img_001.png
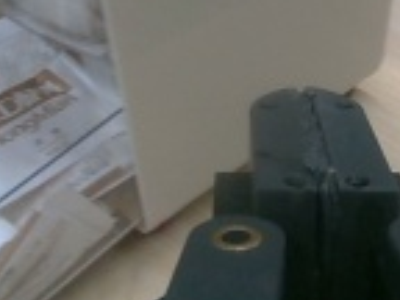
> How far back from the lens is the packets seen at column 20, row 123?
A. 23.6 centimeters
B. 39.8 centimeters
A. 23.6 centimeters
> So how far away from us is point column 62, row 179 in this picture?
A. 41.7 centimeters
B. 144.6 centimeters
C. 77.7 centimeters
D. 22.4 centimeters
D. 22.4 centimeters
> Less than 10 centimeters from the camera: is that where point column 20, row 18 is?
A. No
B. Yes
A. No
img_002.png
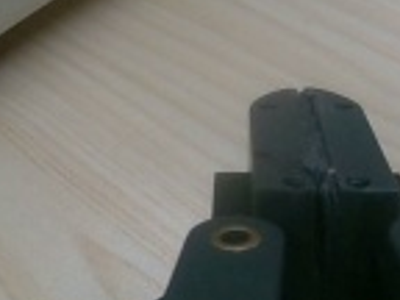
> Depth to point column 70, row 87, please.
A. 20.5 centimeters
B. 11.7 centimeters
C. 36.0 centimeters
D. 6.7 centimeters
A. 20.5 centimeters
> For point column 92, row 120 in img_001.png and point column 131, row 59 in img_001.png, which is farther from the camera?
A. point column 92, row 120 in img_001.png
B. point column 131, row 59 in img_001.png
A. point column 92, row 120 in img_001.png
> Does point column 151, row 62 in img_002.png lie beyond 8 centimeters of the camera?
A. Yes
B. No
A. Yes
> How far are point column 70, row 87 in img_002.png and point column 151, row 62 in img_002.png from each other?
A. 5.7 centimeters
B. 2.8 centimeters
B. 2.8 centimeters
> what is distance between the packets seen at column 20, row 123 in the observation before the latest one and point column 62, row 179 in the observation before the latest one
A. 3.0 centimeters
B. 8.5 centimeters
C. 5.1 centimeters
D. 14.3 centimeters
A. 3.0 centimeters
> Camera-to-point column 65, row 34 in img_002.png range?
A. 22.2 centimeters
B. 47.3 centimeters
A. 22.2 centimeters
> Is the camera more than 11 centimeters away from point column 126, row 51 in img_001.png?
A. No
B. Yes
B. Yes
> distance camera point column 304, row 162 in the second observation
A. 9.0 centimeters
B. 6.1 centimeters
A. 9.0 centimeters
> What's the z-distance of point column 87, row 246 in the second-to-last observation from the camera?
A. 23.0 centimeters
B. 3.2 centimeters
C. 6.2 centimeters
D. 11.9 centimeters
A. 23.0 centimeters
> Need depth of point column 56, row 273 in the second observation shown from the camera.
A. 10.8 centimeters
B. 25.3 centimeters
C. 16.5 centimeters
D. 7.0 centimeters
C. 16.5 centimeters
